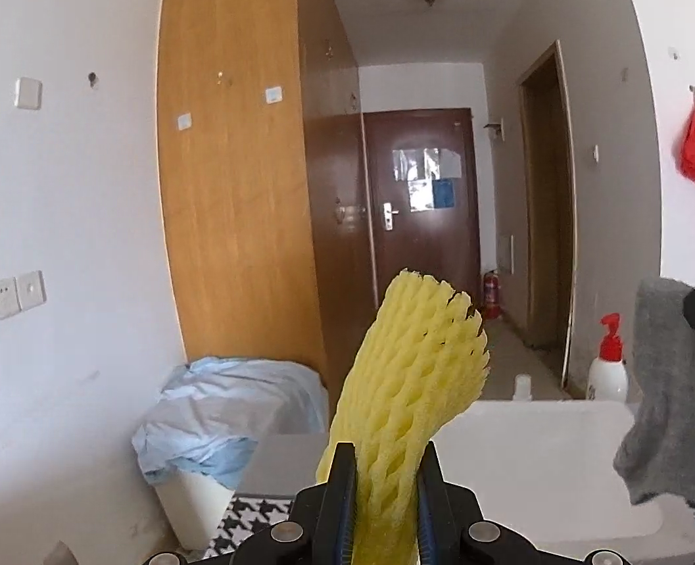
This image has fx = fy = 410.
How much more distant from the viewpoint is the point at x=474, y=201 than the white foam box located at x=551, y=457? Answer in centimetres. 344 cm
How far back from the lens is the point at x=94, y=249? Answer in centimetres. 106 cm
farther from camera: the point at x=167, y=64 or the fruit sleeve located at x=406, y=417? the point at x=167, y=64
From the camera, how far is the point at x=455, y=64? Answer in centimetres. 352 cm
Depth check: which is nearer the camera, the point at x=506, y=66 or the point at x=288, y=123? the point at x=288, y=123
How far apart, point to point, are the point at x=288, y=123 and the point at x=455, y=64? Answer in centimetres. 297 cm
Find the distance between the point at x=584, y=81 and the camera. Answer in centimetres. 158 cm
